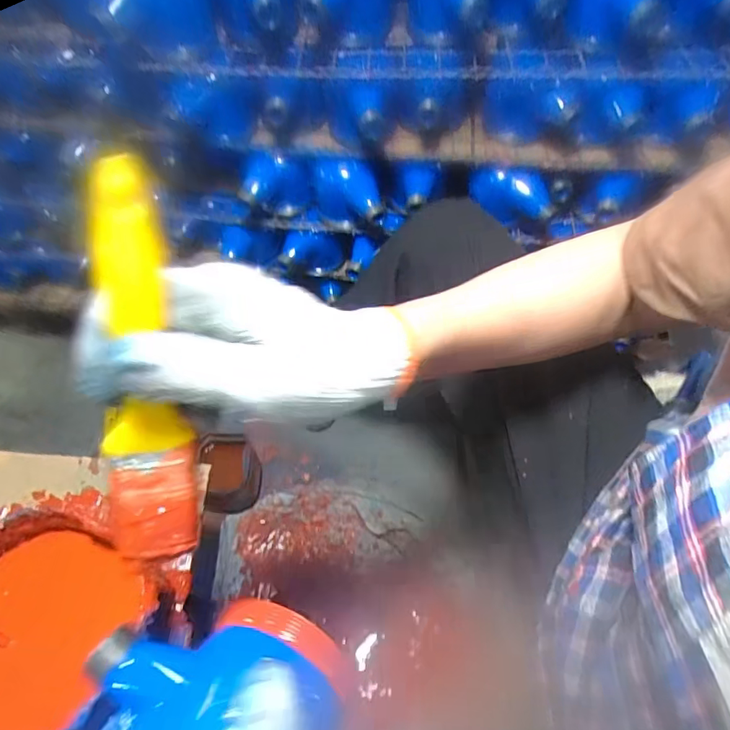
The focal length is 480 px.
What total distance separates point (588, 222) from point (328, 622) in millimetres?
613

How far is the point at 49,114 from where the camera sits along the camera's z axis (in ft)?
1.821

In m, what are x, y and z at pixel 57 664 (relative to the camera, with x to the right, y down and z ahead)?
(-0.237, 0.231, 0.369)

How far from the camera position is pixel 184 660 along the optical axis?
0.707 feet

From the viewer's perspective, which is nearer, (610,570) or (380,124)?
(610,570)

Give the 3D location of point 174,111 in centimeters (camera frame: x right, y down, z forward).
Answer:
(-20.7, -27.6, 51.8)

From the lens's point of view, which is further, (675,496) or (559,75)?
(559,75)

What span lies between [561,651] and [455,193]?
493 mm

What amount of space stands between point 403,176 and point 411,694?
62.2 cm

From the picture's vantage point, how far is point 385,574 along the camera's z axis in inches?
25.48

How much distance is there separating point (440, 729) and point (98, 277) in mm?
630

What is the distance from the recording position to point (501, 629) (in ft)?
2.034

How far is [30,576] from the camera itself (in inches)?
14.98

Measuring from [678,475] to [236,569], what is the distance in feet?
1.901

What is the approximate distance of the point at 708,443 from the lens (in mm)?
209

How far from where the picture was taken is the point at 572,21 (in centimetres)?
43.4

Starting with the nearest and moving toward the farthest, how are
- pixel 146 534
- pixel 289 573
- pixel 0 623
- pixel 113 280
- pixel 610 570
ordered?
pixel 113 280 < pixel 146 534 < pixel 610 570 < pixel 0 623 < pixel 289 573

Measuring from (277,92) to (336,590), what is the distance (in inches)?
23.76

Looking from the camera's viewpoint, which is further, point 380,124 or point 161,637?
point 380,124

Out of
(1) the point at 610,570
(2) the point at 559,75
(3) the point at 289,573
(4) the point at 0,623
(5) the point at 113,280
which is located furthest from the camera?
(3) the point at 289,573

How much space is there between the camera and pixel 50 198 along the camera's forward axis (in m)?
0.656

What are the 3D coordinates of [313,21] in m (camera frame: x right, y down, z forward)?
(-0.051, -0.340, 0.473)

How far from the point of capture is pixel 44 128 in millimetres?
572
